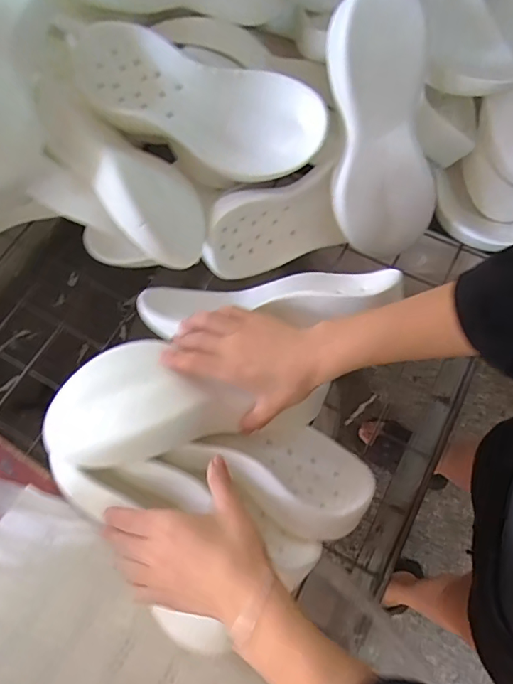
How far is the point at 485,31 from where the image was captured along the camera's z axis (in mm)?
540

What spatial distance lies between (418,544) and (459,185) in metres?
0.947

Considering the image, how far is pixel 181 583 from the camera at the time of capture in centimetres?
33.6

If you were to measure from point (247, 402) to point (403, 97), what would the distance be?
0.411 metres

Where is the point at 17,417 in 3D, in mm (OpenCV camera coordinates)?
(-278, 87, 552)

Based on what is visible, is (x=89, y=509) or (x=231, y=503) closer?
(x=231, y=503)

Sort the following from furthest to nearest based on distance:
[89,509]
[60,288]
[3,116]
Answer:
1. [60,288]
2. [3,116]
3. [89,509]

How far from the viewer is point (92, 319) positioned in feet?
2.029

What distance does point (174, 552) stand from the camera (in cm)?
34.0

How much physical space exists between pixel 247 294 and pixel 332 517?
27.4 centimetres

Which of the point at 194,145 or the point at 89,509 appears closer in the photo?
the point at 89,509

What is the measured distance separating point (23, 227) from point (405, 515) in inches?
23.48

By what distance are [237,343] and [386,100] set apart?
37.0 cm

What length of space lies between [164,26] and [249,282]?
310mm

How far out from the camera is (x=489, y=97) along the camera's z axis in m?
0.494

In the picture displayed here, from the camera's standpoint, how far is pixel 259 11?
530 millimetres

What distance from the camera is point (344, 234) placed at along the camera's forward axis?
58.1cm

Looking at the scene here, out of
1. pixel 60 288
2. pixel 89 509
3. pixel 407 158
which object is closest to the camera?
pixel 89 509

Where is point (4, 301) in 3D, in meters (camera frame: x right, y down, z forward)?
(-0.326, -0.053, 0.613)

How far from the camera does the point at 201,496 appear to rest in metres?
0.417

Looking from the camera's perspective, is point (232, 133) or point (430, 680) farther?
point (430, 680)

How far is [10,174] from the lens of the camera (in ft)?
1.606

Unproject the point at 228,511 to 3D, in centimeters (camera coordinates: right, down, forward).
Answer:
(-2.1, 12.8, 35.8)
